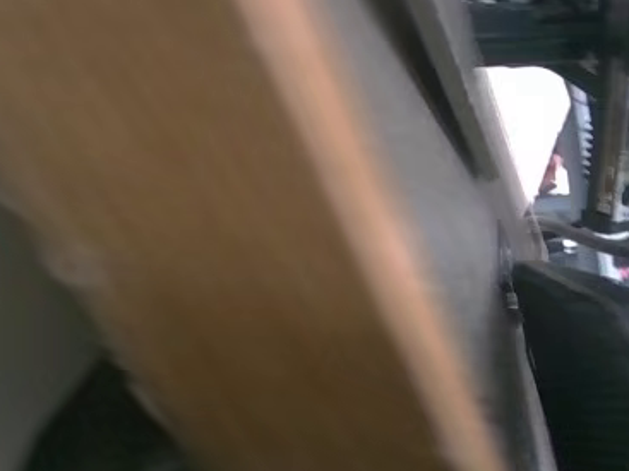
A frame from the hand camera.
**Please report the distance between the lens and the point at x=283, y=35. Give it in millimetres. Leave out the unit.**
53

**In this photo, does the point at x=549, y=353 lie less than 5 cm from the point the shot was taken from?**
nope

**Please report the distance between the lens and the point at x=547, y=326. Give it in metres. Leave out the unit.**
0.084

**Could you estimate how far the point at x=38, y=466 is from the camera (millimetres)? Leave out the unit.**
65

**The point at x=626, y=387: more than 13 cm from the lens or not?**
nope

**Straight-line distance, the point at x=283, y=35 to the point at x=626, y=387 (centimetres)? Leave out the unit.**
4.7

